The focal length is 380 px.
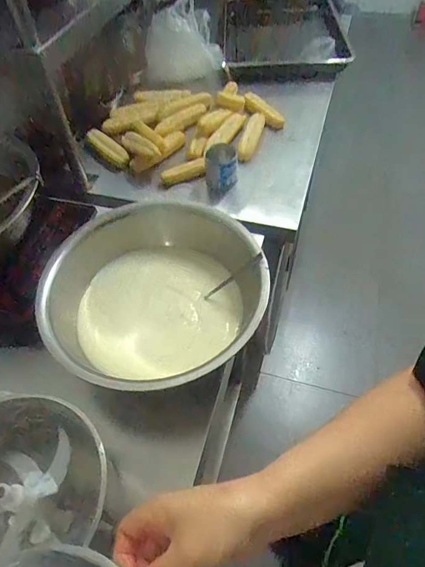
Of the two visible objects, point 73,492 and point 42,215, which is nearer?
point 73,492

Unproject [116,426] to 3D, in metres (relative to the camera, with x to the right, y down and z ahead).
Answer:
(-0.154, 0.228, 0.602)

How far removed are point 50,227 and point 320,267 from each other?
0.56m

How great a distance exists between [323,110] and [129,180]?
582mm

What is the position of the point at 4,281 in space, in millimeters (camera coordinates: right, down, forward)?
(-326, -3, 592)

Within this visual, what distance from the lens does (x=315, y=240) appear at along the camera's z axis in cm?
80.2

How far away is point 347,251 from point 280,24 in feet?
2.92

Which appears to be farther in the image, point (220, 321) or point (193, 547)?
point (220, 321)

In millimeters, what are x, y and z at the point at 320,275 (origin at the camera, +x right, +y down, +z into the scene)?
(246, -18, 877)

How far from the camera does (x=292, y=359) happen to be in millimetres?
1071

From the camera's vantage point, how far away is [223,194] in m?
0.78

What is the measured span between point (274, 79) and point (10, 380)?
0.91 metres

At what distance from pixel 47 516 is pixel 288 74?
3.309 ft

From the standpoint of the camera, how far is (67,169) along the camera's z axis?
0.78 metres

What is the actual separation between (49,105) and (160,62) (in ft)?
1.63

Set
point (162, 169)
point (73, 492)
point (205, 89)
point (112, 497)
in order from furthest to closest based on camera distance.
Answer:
point (205, 89), point (162, 169), point (112, 497), point (73, 492)

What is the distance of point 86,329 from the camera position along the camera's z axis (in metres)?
0.57

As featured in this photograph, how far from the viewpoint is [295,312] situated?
0.95 metres

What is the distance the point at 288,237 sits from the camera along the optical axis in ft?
2.60

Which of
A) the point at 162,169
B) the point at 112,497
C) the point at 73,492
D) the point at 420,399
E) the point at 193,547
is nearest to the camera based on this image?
the point at 193,547

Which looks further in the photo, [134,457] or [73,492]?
[134,457]

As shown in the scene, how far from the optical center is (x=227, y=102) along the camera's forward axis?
0.90 metres

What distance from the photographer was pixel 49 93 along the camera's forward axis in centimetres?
68.9
